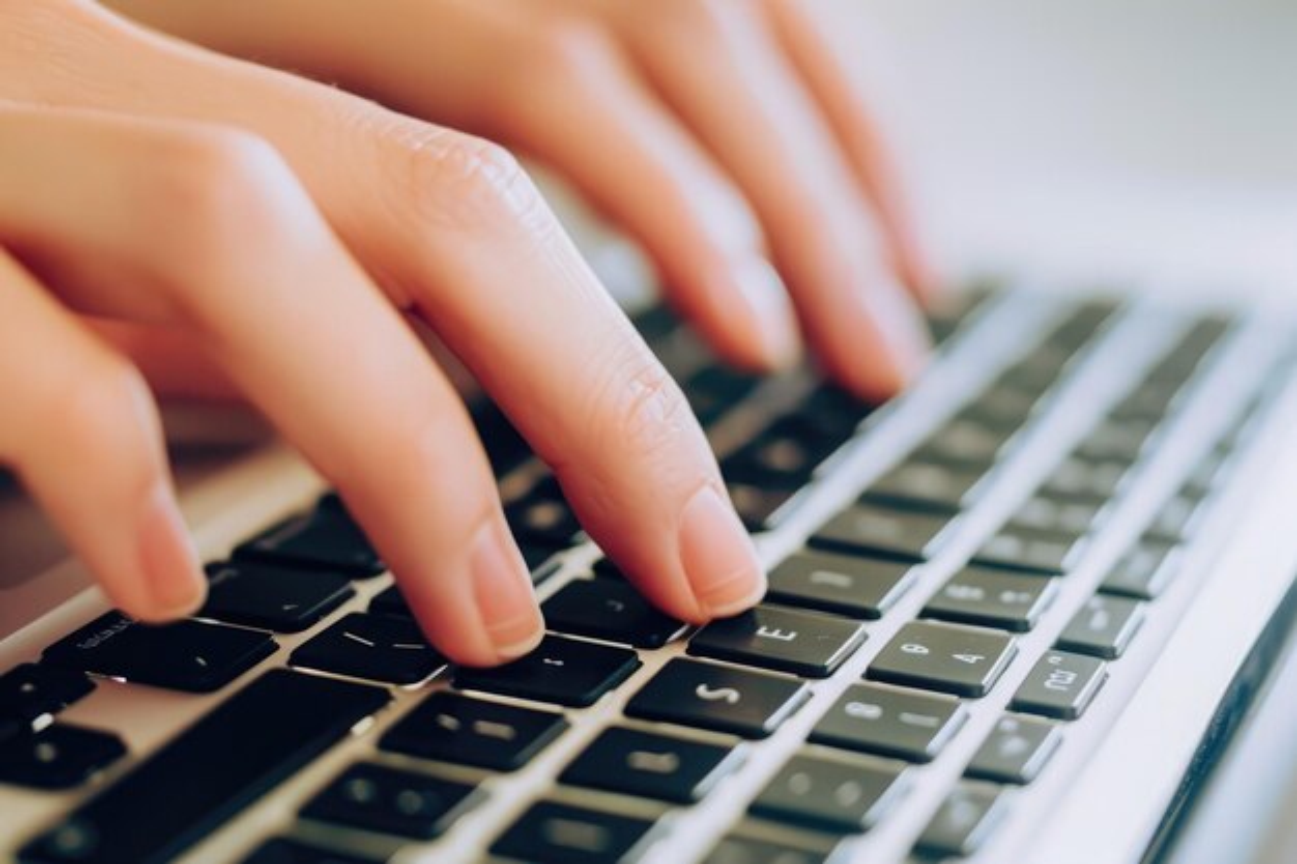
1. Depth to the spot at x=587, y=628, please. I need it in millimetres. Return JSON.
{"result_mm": 239}
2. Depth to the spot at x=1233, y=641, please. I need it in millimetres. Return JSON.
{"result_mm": 233}
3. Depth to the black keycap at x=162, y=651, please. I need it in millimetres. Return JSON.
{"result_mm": 232}
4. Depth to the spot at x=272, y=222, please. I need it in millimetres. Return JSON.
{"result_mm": 228}
